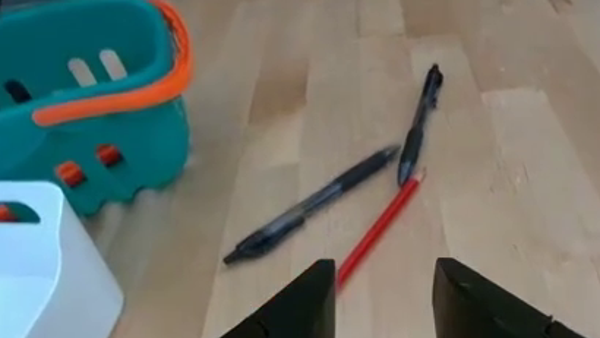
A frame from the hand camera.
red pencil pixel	(379, 228)
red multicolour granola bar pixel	not visible
